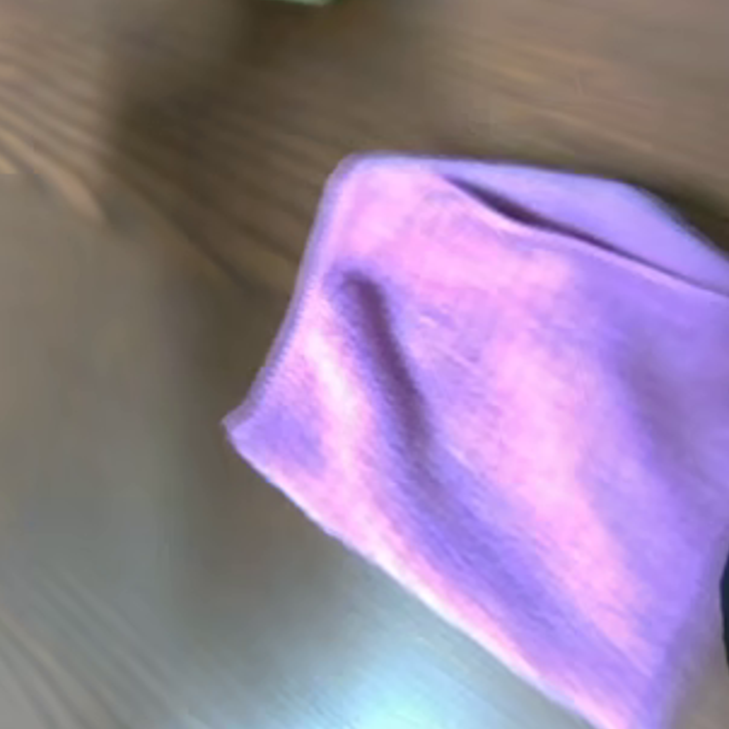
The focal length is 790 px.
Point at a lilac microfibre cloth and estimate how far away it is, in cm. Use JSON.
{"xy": [527, 416], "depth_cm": 22.7}
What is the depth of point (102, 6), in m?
0.404
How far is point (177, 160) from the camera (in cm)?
35.4
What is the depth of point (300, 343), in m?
0.250
